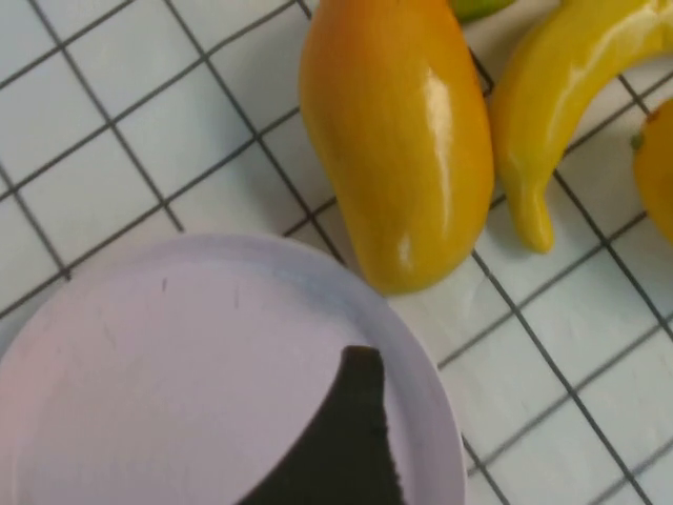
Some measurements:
**Question:** Which is farther out, the pink plate near 159,368 or the fruit near 400,136?
A. the pink plate
B. the fruit
**Answer:** A

**Question:** Which is farther out, point 357,78 or point 203,339?
A. point 203,339
B. point 357,78
**Answer:** A

**Question:** From where this photo was taken, how far away is point 170,303?
A. 45.9 cm
B. 26.4 cm
C. 15.2 cm
**Answer:** B

